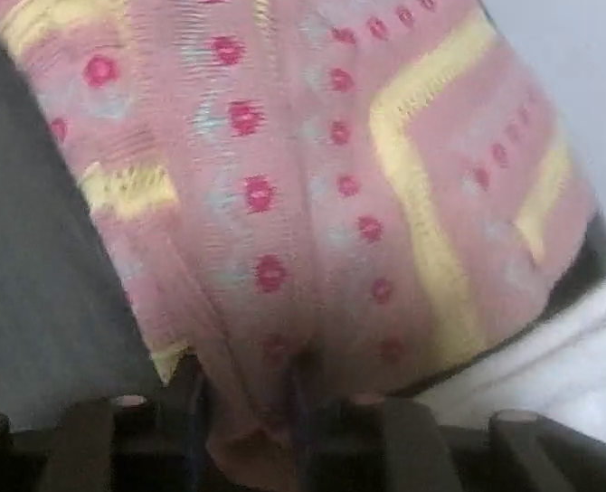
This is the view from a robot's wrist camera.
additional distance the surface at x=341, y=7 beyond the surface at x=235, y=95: 41 millimetres
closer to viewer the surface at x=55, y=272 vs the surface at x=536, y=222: the surface at x=55, y=272
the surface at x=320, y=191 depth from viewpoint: 166 millimetres
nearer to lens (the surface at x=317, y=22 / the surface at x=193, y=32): the surface at x=193, y=32
